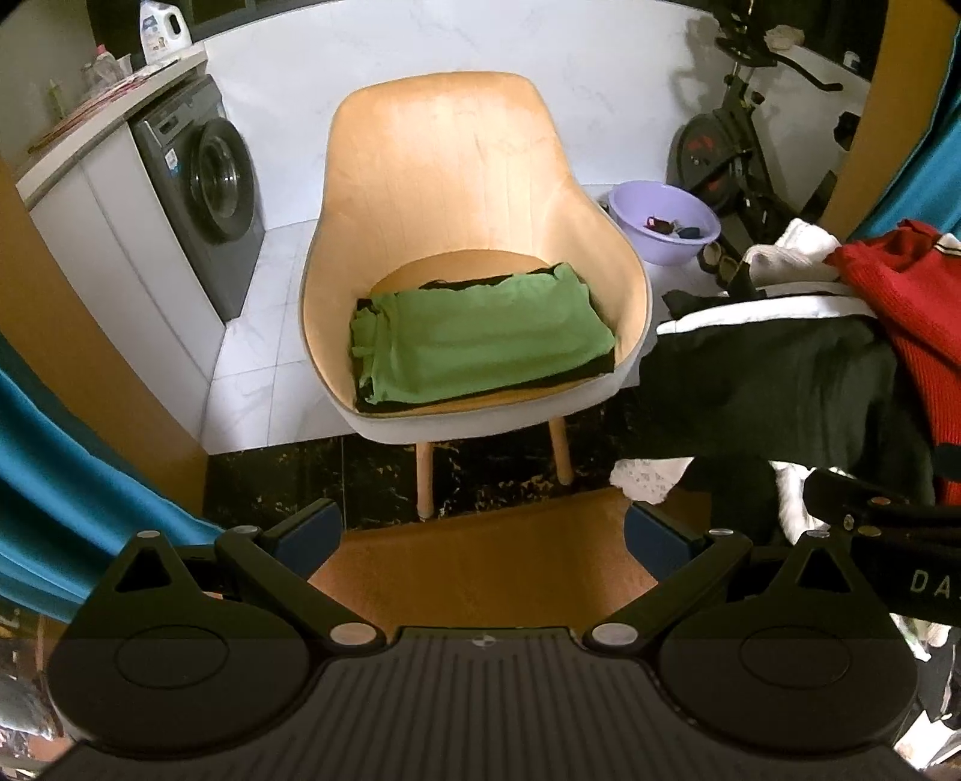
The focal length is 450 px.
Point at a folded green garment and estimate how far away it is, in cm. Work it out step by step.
Pixel: (480, 336)
Edge pixels: (351, 357), (601, 316)
Span in pixels = sqrt((601 - 351)^2 + (357 - 316)^2) = 253 px
Physical span: about 40.7 cm
Depth = focal length * physical span / span in pixels = 450 * 40.7 / 253 = 72.4 cm
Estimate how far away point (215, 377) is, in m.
1.28
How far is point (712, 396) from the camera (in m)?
0.54
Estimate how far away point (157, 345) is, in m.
0.97
